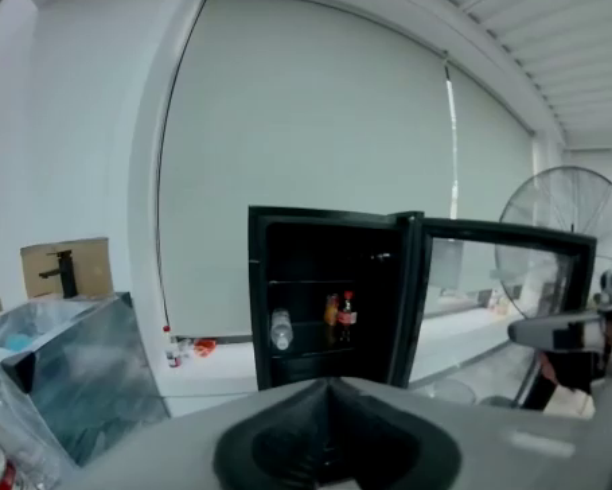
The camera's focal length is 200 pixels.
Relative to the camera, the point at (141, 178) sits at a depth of 29.2 inches.
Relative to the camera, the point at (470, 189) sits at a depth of 53.6 inches.
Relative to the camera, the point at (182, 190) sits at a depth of 35.7 inches.
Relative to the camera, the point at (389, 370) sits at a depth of 18.5 inches.
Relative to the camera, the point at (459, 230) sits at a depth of 14.5 inches.
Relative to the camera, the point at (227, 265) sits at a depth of 39.2 inches.
